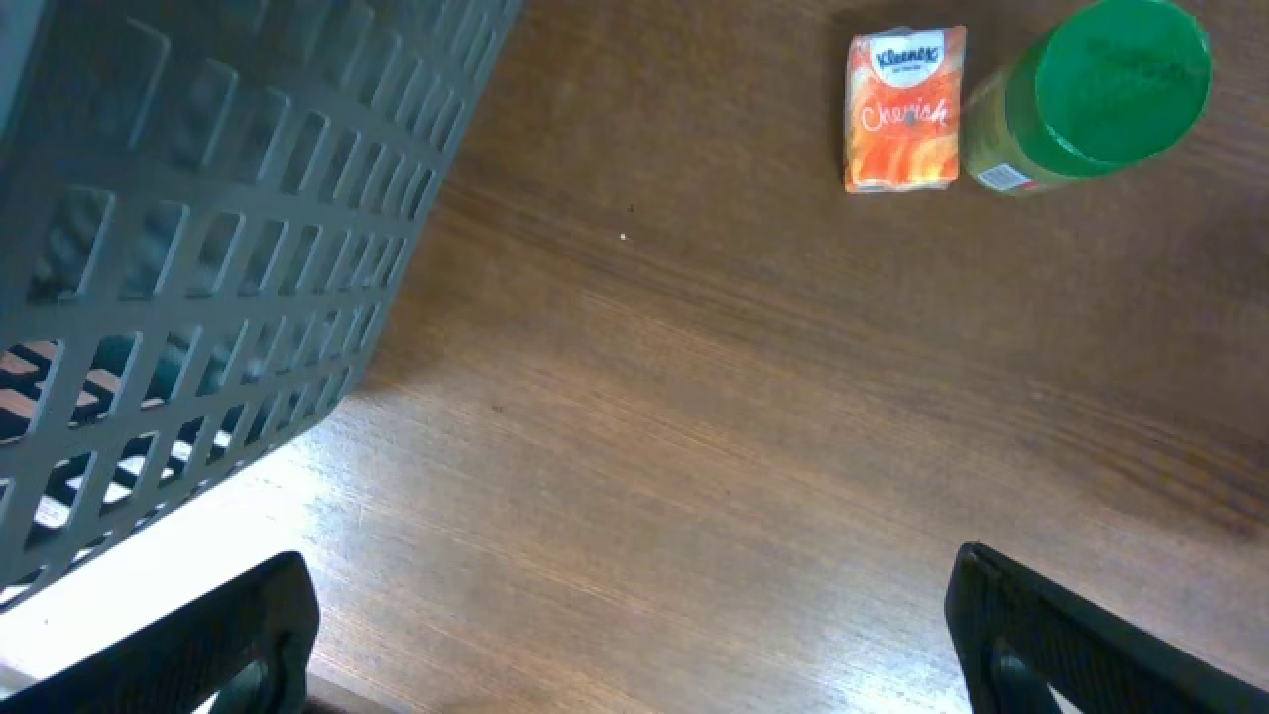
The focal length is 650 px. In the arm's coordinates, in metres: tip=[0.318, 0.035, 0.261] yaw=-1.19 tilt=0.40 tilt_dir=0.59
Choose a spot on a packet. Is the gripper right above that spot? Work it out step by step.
Packet: at (905, 66)
Going straight down, the gripper lands at: (676, 388)
Gap right in the picture: about 0.110 m
Gap up in the picture: about 0.165 m
Picture right, in the arm's axes = (cos(yaw), sin(yaw)) = (cos(-1.19), sin(-1.19)) = (0.372, -0.928)
Picture up, in the arm's axes = (-sin(yaw), cos(yaw)) = (0.928, 0.372)
Move = gap right * picture right + gap up * picture up = 0.110 * (0.372, -0.928) + 0.165 * (0.928, 0.372) = (0.194, -0.041) m
Target = tip + move = (0.318, 0.035) + (0.194, -0.041) = (0.512, -0.006) m
Distance to move = sqrt(0.194^2 + (-0.041)^2) = 0.198 m
Lined up (within 0.02 m)? 0.198 >= 0.02, so no
